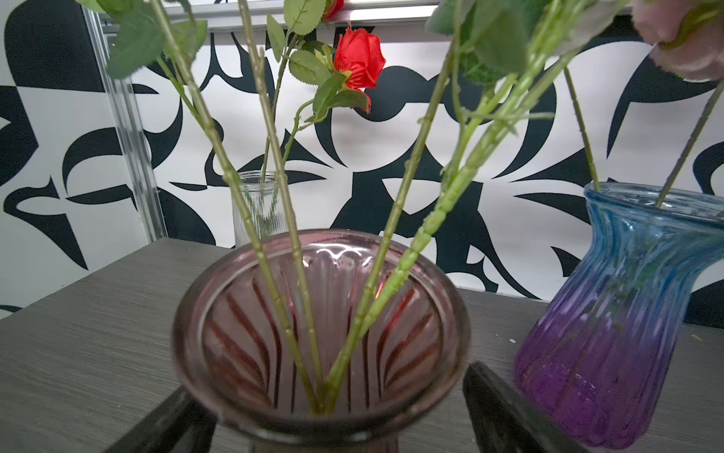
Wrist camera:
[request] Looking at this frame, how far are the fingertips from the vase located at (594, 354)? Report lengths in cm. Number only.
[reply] 26.2
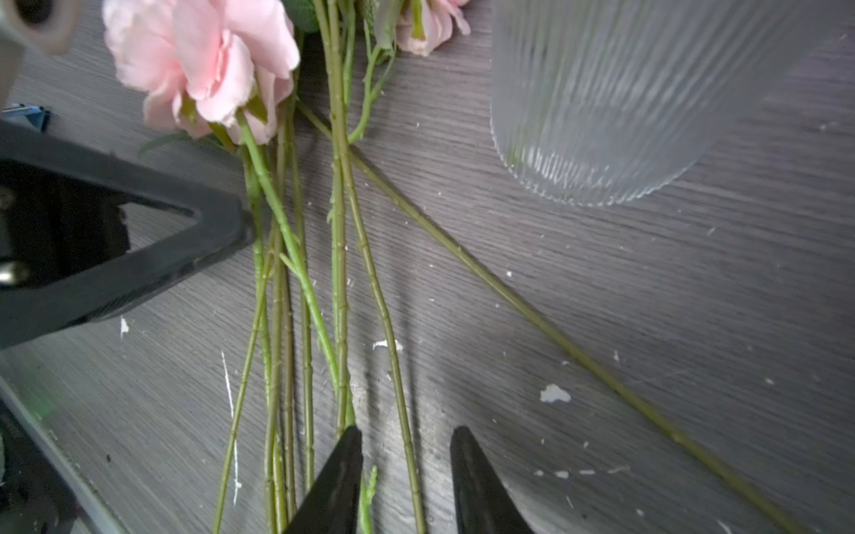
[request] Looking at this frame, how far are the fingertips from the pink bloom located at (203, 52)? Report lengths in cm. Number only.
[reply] 15.1
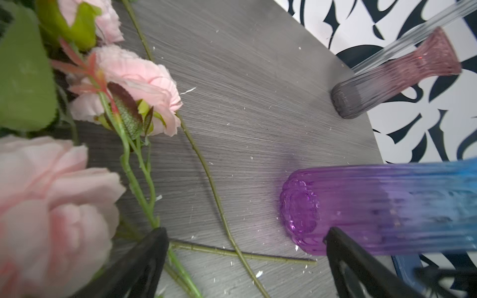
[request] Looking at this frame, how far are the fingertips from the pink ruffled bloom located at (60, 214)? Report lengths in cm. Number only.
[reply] 8.1
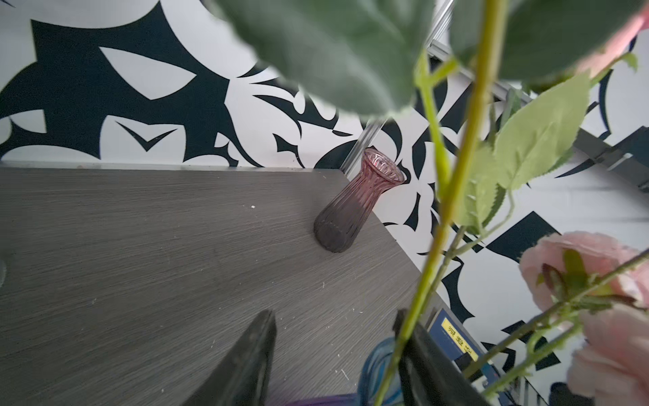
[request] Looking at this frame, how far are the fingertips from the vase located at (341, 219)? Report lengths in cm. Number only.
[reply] 39.0
